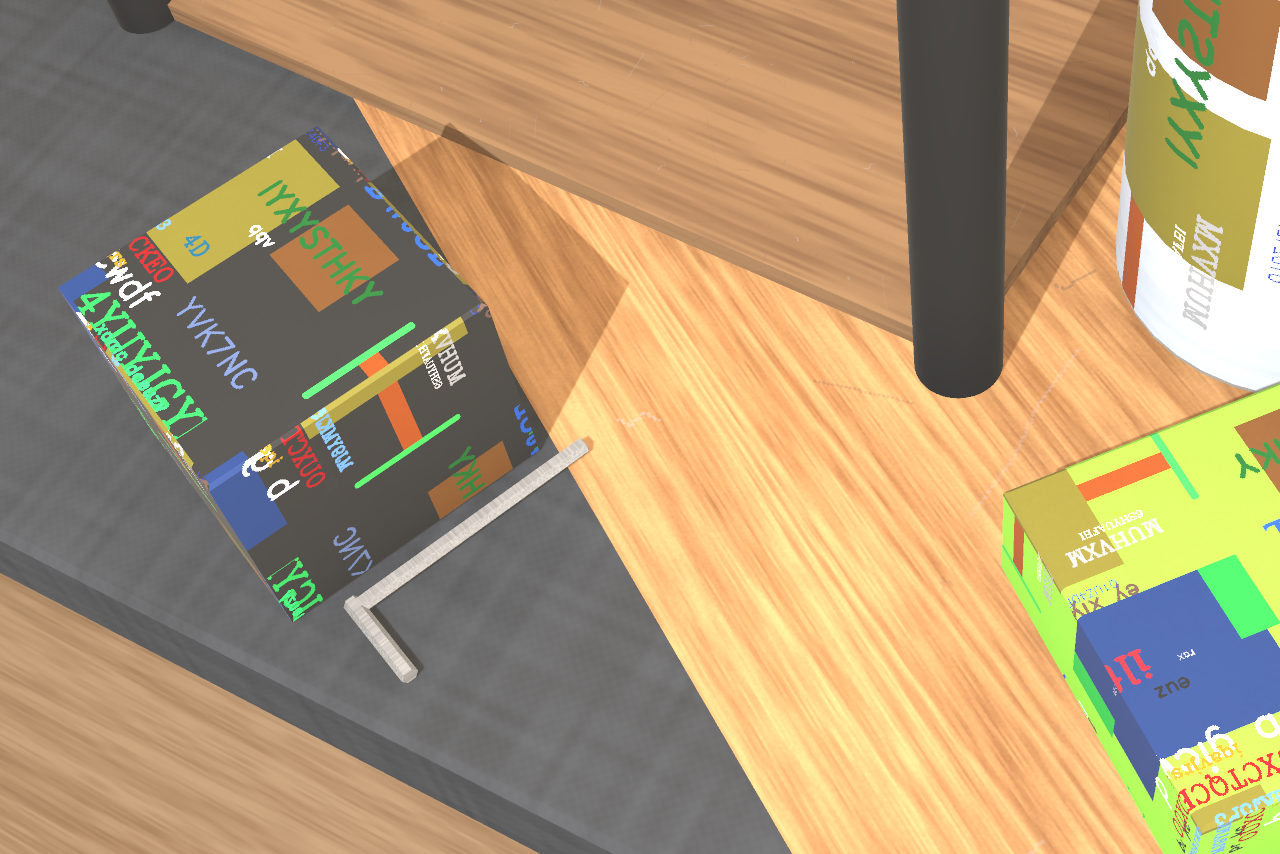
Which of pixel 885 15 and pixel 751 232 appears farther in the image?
pixel 885 15

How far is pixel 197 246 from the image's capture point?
0.367 metres

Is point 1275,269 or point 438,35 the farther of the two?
point 438,35

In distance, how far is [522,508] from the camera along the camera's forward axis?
38.2 centimetres

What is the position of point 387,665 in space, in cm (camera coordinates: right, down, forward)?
(-5.0, 4.7, 36.6)

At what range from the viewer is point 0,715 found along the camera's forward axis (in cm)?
148.7

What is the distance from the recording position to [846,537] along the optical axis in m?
0.366

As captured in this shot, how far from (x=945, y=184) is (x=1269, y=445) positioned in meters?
0.075

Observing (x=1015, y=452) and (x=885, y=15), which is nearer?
(x=1015, y=452)

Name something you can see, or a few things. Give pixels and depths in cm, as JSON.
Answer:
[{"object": "hex key", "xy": [441, 549], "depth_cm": 37.6}]

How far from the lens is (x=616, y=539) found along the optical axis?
0.374 m

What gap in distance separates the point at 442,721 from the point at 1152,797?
133mm

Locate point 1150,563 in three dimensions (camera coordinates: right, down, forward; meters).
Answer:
(0.089, 0.024, 0.321)

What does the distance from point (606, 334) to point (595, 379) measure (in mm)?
12

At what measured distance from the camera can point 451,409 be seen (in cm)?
36.1

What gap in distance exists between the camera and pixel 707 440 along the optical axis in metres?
0.384

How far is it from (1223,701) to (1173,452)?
0.162 feet

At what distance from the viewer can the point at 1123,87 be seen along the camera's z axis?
41.5 cm
